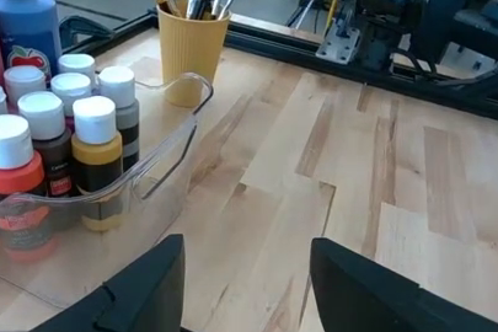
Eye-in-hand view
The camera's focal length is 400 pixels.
**When rendering a z-buffer whose values increase with distance from the camera, which has the smaller value, the bottles @ column 17, row 143 or the cup @ column 192, row 39?**
the bottles

**To guard the bottles @ column 17, row 143 against a sideways collision with the cup @ column 192, row 39, on which side of the bottles @ column 17, row 143 should a bumper go, left or right?**
right

**Were both items moved onto the same ray from the camera without changing their distances, which would be the occluder, the bottles @ column 17, row 143 or the cup @ column 192, row 39?**
the bottles

**If a perception system reported the bottles @ column 17, row 143's side relative to the gripper in the camera view with left and right swapped by a bug, which side would it report, left or right?**
right

